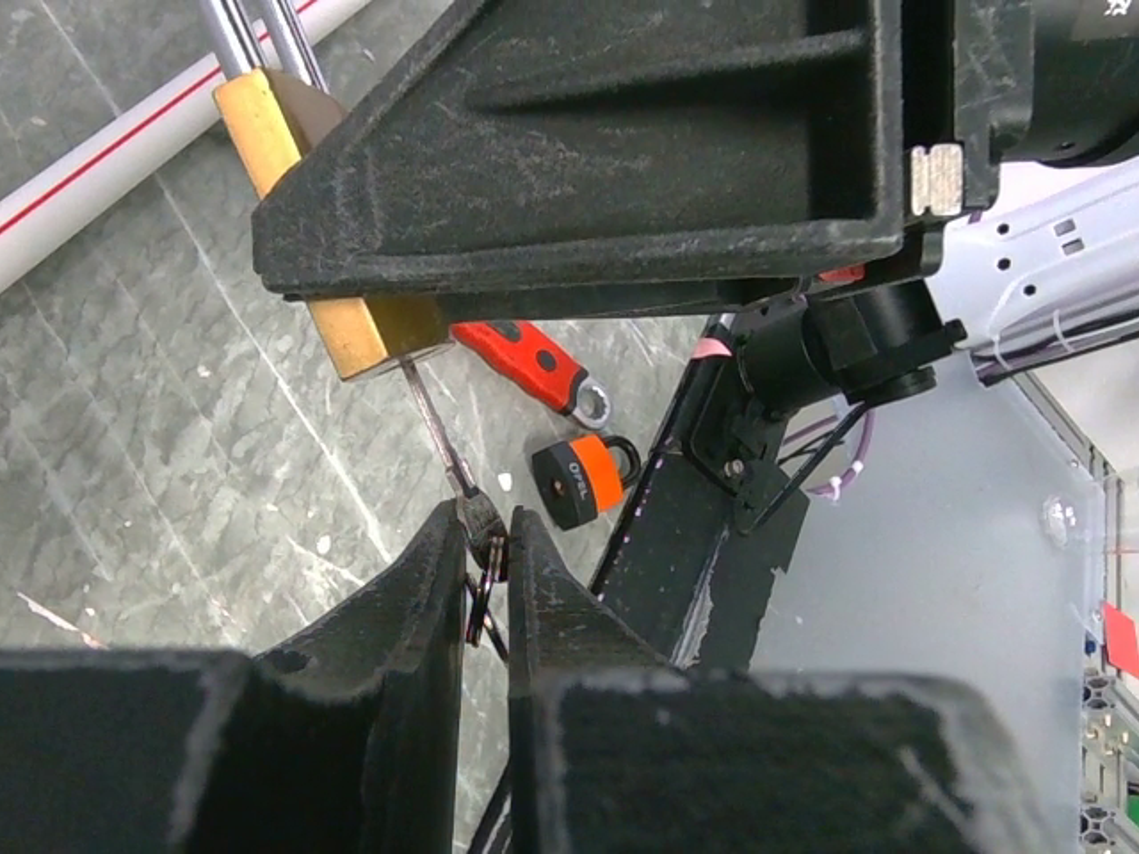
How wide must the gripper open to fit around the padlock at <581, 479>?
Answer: The true width of the padlock at <581, 479> is 0.043 m.
